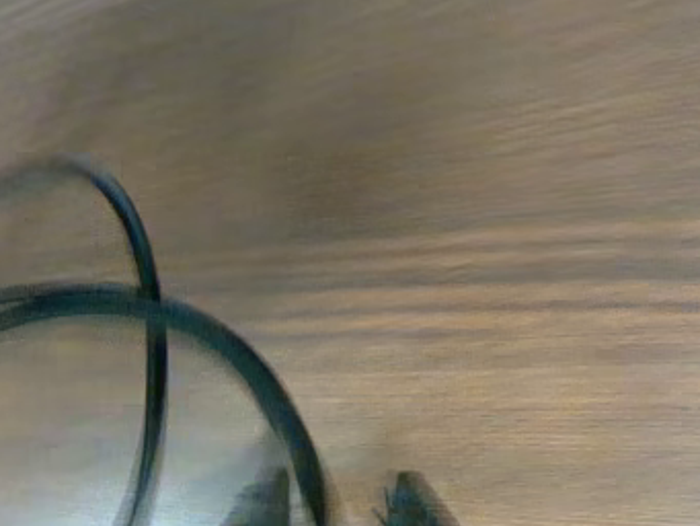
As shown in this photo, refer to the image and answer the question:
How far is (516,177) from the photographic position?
0.751 ft

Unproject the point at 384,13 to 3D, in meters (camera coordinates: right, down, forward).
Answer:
(0.014, -0.097, 0.257)

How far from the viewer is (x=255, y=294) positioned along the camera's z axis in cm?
27.1

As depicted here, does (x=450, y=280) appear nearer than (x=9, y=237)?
Yes

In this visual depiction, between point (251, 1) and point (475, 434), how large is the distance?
20.0 centimetres

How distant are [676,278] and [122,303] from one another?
227 mm

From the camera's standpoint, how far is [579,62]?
0.731ft

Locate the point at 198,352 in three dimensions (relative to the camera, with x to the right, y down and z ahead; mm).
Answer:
(-64, 38, 282)

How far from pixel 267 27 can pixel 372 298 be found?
0.125 meters

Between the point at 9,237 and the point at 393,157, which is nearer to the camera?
the point at 393,157

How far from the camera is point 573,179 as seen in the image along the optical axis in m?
0.220

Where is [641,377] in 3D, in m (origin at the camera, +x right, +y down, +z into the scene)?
(0.090, 0.035, 0.206)

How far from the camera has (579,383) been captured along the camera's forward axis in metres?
0.214

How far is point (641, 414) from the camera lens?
20.5 cm

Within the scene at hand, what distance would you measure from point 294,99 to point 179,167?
0.063 metres

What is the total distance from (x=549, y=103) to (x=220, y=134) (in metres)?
0.138

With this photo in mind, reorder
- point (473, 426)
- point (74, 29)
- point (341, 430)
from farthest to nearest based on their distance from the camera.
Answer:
point (74, 29), point (341, 430), point (473, 426)

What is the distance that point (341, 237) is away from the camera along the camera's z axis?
25.7cm

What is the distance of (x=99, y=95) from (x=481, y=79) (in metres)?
0.190

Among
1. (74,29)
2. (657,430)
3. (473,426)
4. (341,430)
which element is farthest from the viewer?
(74,29)

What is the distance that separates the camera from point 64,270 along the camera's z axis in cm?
32.1

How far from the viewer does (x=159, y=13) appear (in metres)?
0.310

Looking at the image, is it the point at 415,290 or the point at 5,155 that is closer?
the point at 415,290
